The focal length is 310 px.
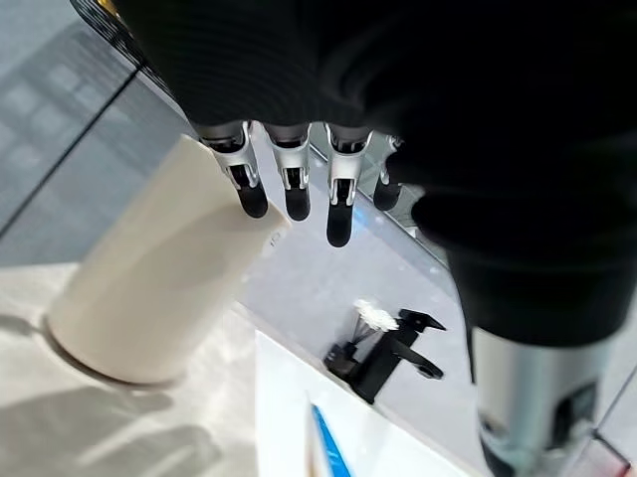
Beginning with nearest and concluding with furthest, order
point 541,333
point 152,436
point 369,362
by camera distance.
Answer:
point 541,333
point 152,436
point 369,362

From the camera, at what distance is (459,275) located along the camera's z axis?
0.071 m

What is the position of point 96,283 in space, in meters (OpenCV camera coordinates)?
(-0.106, 0.011, 0.144)

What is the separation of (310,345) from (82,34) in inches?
23.62

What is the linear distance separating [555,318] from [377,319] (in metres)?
0.509

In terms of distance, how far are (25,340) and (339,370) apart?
1.540ft

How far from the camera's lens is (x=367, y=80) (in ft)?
0.172

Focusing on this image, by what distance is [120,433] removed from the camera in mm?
128

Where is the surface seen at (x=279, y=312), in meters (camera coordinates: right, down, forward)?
(-0.079, 0.093, 0.537)

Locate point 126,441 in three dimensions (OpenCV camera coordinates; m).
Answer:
(-0.080, 0.074, 0.126)

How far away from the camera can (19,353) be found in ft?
0.425

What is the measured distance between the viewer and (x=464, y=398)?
2.049 ft

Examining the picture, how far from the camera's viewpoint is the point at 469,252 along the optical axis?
0.202 feet

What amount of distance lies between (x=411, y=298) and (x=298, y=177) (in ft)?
1.629

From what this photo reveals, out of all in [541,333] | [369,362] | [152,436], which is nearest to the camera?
[541,333]

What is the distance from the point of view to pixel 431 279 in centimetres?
61.1

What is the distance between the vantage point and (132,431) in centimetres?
13.2

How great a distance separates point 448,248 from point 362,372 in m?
0.516

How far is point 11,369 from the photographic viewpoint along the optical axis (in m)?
0.120

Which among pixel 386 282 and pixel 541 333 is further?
pixel 386 282

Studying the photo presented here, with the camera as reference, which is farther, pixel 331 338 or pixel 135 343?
pixel 331 338

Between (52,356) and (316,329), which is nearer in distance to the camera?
(52,356)

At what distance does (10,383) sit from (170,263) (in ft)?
0.231
